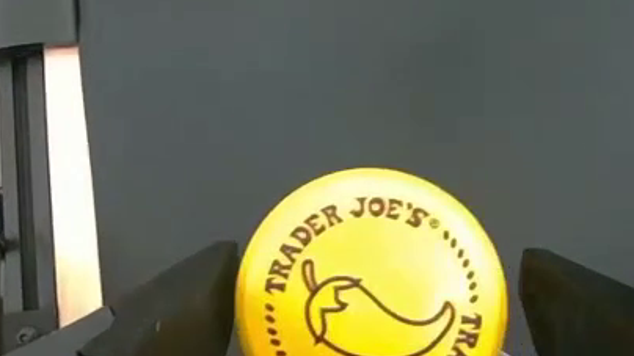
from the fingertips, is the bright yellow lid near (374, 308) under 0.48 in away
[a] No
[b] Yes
a
